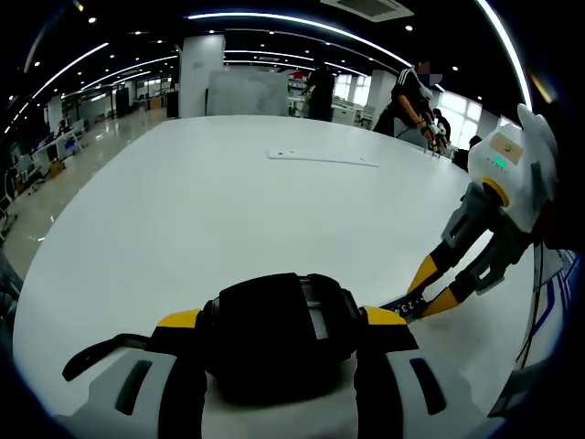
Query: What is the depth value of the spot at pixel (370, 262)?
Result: 20.5 cm.
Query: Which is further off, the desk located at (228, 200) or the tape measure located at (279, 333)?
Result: The desk.
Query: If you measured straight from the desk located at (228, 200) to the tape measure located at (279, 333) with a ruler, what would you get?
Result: 22.1 cm.
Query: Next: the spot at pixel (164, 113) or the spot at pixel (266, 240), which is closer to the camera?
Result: The spot at pixel (266, 240).
